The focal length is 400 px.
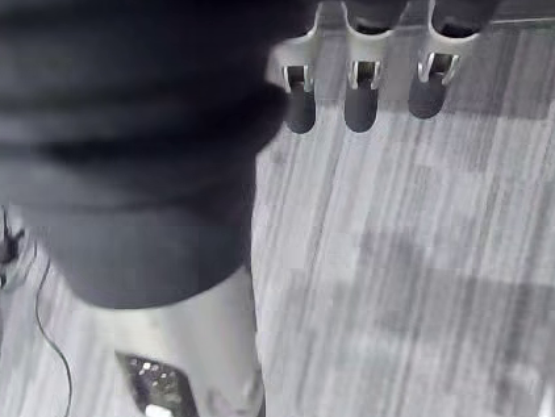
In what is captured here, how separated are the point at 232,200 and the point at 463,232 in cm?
68.2

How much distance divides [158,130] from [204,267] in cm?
2.2

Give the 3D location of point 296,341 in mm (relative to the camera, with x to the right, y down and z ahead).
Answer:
(38, 266, 786)

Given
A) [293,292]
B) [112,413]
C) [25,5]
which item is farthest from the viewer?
[112,413]

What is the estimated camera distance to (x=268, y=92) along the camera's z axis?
61 mm

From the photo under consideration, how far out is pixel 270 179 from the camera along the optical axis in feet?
2.860

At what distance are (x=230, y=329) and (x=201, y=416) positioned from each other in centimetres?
1.9

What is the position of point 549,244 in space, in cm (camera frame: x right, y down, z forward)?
(42.6, 5.6, 58.9)

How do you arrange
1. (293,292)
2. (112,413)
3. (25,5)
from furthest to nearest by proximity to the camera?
(112,413) > (293,292) > (25,5)

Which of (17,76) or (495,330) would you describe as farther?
(495,330)

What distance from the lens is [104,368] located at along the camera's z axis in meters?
1.029

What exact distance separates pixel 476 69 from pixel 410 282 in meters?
0.393

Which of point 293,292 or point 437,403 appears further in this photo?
point 293,292

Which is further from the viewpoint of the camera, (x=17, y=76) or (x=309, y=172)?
(x=309, y=172)

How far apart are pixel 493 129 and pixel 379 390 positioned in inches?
19.55

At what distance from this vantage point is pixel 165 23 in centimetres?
4.6

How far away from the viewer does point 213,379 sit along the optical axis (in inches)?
2.85

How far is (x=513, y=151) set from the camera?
633 mm

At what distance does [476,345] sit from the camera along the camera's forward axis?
2.026 ft

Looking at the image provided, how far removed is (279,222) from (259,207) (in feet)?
0.202

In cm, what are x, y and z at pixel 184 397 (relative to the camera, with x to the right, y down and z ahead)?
(-1.6, 3.4, 7.1)

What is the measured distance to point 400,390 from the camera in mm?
669

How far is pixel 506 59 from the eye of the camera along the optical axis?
0.652m
